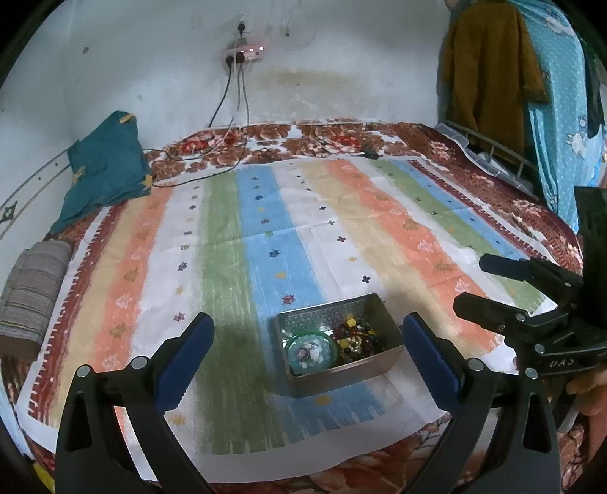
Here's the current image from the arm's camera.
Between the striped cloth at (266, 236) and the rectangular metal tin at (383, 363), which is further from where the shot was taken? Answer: the striped cloth
